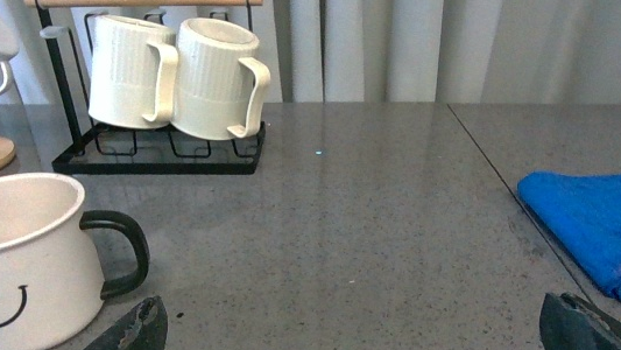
lateral gap to the blue cloth at (x=613, y=222) (centimetres):
25.0 right
the small white cup at (x=134, y=53) distance along gripper axis (centimetres):
36.8
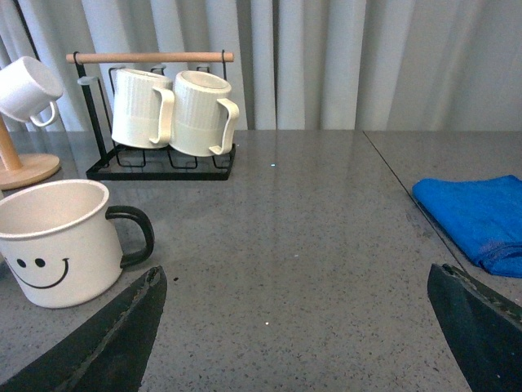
lateral gap to the small white cup at (x=143, y=95) (centimetres):
16.6 left
the small white cup at (x=143, y=95) distance along gripper axis (centimetres):
36.7
